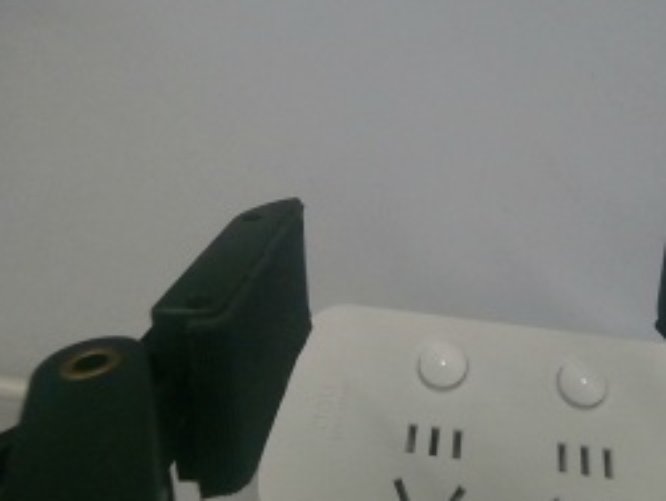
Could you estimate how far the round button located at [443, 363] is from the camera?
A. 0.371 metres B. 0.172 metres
B
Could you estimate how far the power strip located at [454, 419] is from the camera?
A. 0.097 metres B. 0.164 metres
B
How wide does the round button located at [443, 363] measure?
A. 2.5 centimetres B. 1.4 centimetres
B
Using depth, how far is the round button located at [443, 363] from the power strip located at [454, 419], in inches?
0.6 inches.
